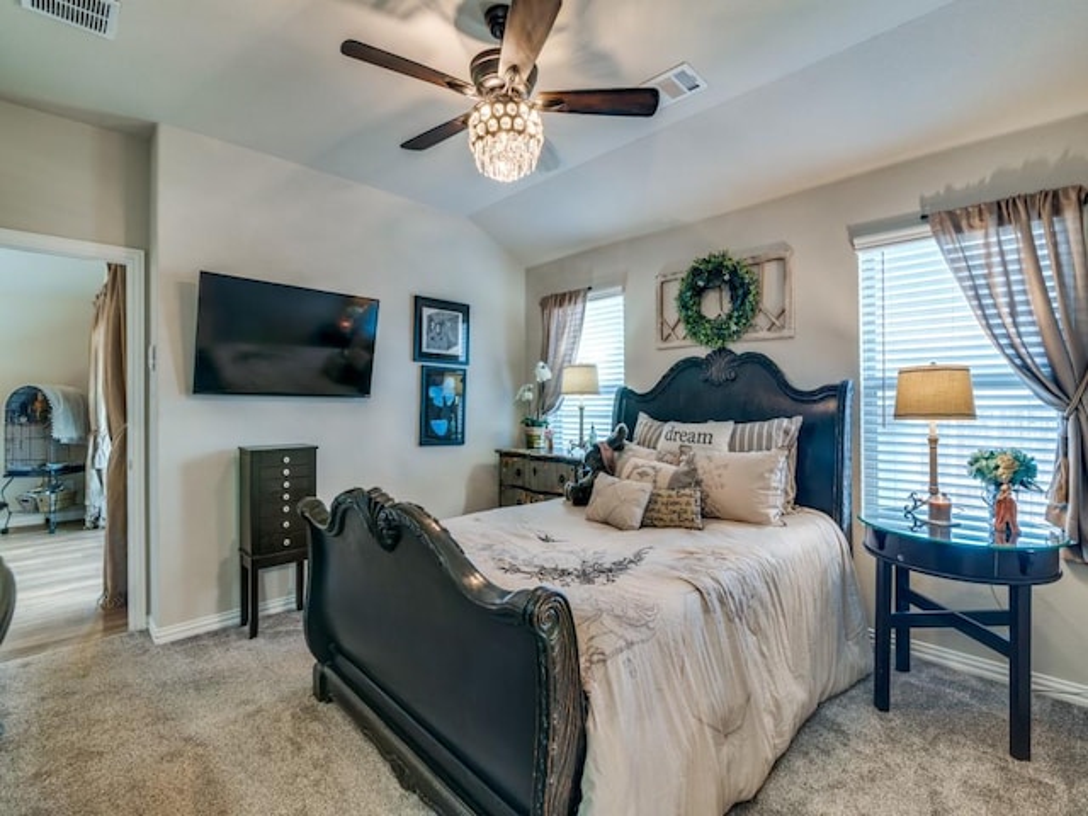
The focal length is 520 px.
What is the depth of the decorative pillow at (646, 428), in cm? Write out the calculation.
Opposite edges: (652, 417), (641, 446)
Actual size ≈ 22.1 cm
Size in the image = √((652 - 641)² + (446 - 417)²) = 31 px
Depth = focal length · actual size / size in the image = 520 · 22.1 / 31 = 370.7 cm
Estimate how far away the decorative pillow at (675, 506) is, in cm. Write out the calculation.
Opposite edges: (643, 512), (702, 512)
Actual size ≈ 30.2 cm
Size in the image = 702 - 643 = 59 px
Depth = focal length · actual size / size in the image = 520 · 30.2 / 59 = 266.2 cm
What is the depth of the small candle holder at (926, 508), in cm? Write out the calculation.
Opposite edges: (902, 510), (952, 510)
Actual size ≈ 23.0 cm
Size in the image = 952 - 902 = 50 px
Depth = focal length · actual size / size in the image = 520 · 23.0 / 50 = 239.2 cm
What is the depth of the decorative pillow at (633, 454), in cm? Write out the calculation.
Opposite edges: (614, 473), (656, 451)
Actual size ≈ 30.5 cm
Size in the image = √((656 - 614)² + (473 - 451)²) = 47 px
Depth = focal length · actual size / size in the image = 520 · 30.5 / 47 = 337.4 cm
